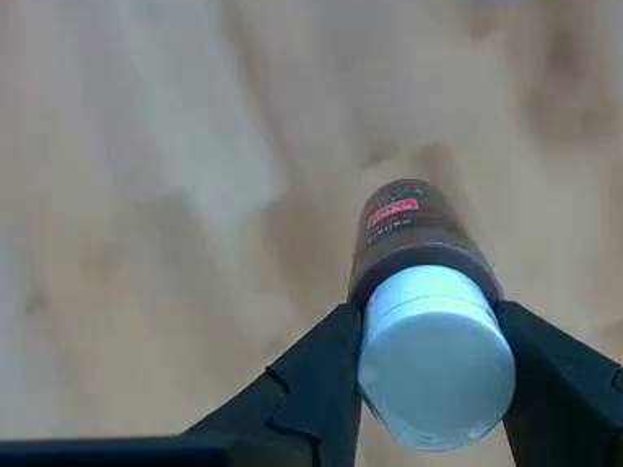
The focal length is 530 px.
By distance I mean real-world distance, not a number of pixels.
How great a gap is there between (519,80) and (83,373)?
274 millimetres

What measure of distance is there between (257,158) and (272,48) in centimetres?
5.6

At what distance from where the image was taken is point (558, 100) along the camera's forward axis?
10.66 inches

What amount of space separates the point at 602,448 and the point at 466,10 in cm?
25.9

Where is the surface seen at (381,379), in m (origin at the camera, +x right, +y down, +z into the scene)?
(0.012, 0.024, 0.087)

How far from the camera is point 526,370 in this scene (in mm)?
81

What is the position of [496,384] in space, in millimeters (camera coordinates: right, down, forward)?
(31, 25, 85)

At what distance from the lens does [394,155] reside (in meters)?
0.28

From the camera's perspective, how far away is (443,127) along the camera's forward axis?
0.27 m

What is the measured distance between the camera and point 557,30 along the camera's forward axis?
26.8 centimetres

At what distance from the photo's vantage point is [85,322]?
0.29 m

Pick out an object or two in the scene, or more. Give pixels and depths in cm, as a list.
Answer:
- white round cap (435, 362): 8.5 cm
- dark brown paint bottle (420, 253): 10.5 cm

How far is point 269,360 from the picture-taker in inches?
11.24

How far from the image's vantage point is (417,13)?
0.27 meters

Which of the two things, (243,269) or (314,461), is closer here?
(314,461)

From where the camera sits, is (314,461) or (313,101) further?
(313,101)

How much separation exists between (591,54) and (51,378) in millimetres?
331
